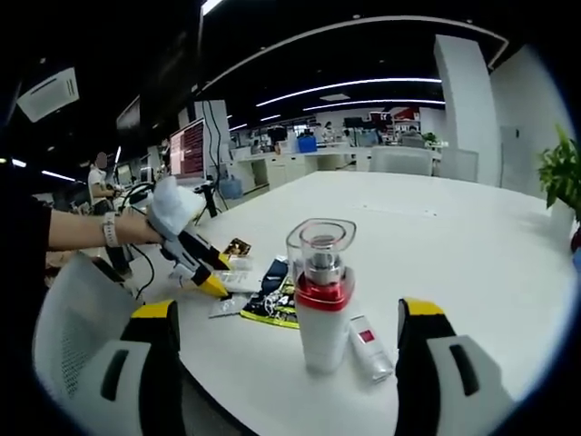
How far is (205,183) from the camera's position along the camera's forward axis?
60.9 centimetres

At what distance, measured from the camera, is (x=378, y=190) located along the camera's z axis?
0.694 m

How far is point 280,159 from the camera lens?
9.551ft

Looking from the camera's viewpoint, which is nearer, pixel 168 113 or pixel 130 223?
pixel 130 223

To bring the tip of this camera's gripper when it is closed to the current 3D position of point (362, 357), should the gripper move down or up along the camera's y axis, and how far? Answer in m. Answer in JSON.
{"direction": "down", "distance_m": 0.083}

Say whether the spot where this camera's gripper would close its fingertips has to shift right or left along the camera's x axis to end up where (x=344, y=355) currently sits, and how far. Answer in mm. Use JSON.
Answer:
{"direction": "right", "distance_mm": 52}

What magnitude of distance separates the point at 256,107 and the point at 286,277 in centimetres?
586.4

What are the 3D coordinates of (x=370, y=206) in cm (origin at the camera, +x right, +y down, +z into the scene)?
(25.5, -3.4, 55.5)

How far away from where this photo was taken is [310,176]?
1.097m

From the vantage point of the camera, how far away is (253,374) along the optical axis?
159 mm

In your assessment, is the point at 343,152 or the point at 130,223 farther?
the point at 343,152

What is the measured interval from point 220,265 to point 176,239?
0.102 meters

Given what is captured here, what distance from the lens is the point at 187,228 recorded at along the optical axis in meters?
0.297

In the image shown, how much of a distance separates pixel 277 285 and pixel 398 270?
20.8 cm

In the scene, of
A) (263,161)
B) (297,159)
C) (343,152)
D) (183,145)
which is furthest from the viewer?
(263,161)

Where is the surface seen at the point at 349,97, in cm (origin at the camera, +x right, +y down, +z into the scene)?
(178.3, -354.5, 464.2)

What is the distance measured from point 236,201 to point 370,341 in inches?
141.41

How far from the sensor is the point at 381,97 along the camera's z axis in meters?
4.270

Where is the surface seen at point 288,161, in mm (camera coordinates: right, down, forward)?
(-7, -864, 2840)

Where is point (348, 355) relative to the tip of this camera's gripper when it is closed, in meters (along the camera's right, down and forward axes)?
(0.056, 0.101, 0.040)

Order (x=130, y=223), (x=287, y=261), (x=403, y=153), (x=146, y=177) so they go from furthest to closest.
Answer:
(x=146, y=177), (x=403, y=153), (x=287, y=261), (x=130, y=223)

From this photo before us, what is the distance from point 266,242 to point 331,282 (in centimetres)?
34.6

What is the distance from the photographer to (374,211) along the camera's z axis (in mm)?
519

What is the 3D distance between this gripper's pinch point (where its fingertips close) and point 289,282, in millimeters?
183

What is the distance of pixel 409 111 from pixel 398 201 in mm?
5622

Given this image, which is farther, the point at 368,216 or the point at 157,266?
the point at 368,216

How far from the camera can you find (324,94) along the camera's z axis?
468.8cm
